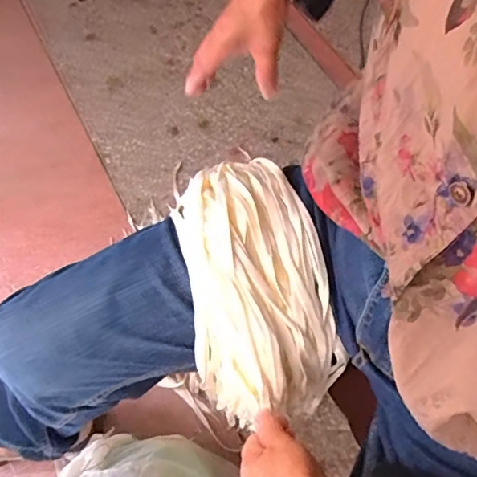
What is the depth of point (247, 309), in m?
0.39
